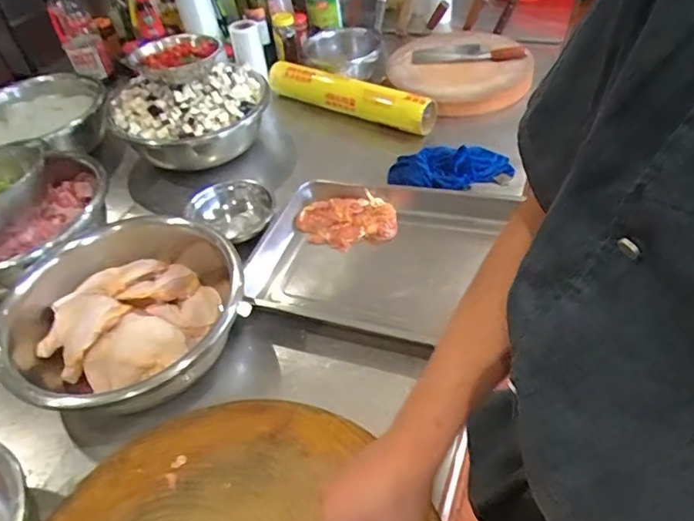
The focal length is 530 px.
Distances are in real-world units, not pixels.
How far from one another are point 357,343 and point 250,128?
60.5 cm

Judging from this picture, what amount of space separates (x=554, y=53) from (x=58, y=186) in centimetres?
126.4

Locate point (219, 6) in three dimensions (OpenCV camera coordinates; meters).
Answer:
(-0.396, -0.786, 1.643)

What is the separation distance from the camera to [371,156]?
137.3 cm

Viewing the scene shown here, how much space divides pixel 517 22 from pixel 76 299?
1485mm

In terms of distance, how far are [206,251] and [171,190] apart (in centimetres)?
31.9

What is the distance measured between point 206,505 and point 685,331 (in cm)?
53.0

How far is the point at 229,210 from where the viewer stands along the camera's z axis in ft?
3.647

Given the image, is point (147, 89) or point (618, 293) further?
point (147, 89)

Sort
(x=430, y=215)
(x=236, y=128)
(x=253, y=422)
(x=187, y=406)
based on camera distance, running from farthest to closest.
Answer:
(x=236, y=128), (x=430, y=215), (x=187, y=406), (x=253, y=422)

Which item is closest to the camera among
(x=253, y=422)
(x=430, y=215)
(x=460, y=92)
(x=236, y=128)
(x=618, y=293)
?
(x=618, y=293)

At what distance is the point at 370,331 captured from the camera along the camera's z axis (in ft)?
2.832

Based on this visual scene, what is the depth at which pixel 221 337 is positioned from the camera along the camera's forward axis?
764 mm

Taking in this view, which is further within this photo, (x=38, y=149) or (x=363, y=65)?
(x=363, y=65)

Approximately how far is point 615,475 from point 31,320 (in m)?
0.922

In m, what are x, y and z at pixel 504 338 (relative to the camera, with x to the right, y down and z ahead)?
(0.131, 0.065, 0.443)

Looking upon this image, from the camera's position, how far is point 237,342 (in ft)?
2.837

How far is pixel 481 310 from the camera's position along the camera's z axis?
0.458m

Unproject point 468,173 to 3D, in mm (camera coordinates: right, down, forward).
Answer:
(251, -179, 1091)

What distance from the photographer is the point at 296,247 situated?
40.41 inches

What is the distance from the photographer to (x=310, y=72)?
1.379 metres

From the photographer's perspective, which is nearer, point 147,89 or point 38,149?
point 38,149

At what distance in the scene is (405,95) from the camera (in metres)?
1.240
